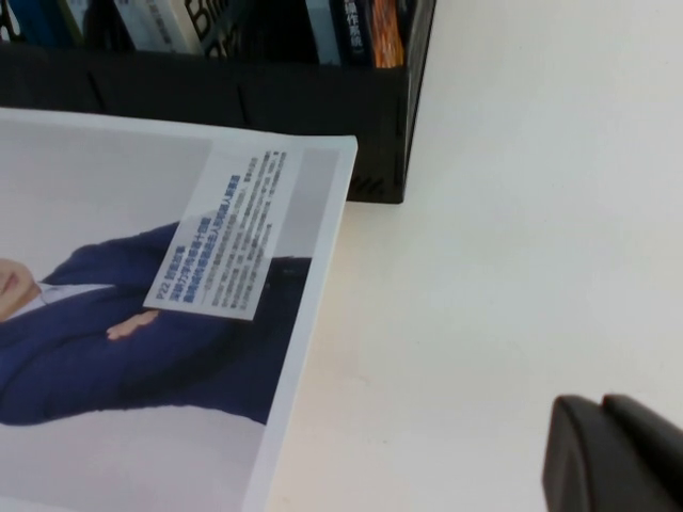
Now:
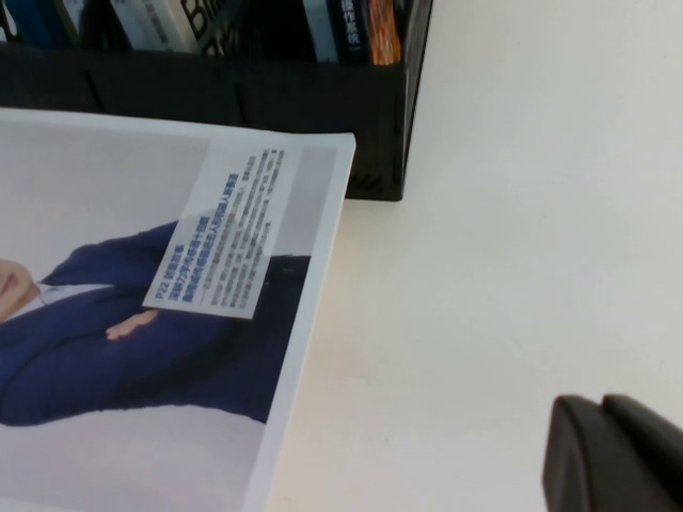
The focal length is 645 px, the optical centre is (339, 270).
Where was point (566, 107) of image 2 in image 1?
[567, 111]
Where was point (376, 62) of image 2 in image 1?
[378, 65]
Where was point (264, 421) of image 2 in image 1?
[263, 423]
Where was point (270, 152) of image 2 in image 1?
[272, 153]
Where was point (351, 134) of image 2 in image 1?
[353, 137]
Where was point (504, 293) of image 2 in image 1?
[504, 297]
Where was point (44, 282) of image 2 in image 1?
[45, 281]
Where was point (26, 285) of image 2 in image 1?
[27, 284]
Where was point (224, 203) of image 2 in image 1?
[226, 204]
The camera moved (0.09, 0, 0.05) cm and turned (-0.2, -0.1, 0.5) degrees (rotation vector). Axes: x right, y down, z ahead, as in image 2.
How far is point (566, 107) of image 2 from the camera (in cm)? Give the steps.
Match in image 1: (567, 111)
Lens distortion: small
With the camera's turn undone = (567, 111) rotated by (0.2, 0.1, -0.5) degrees = (567, 107)
Shift in x = 567 − 566 = 1 px, too small to triangulate
Depth ≈ 42.2 cm
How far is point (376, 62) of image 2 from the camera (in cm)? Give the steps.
Match in image 1: (378, 65)
Lens distortion: small
With the camera's turn undone = (378, 65) rotated by (0.2, 0.1, -0.5) degrees = (377, 62)
Shift in x = 377 − 376 = 1 px, too small to triangulate
Depth ≈ 32.1 cm
